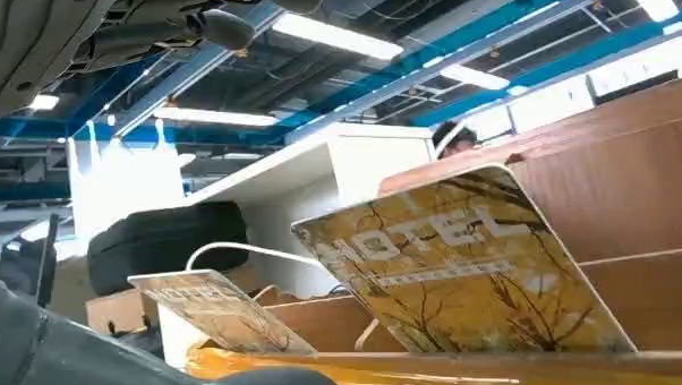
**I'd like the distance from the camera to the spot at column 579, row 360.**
About 97 millimeters from the camera.

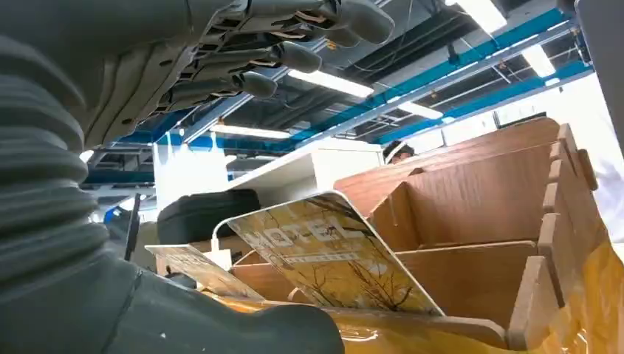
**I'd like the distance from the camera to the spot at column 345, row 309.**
About 109 millimeters from the camera.

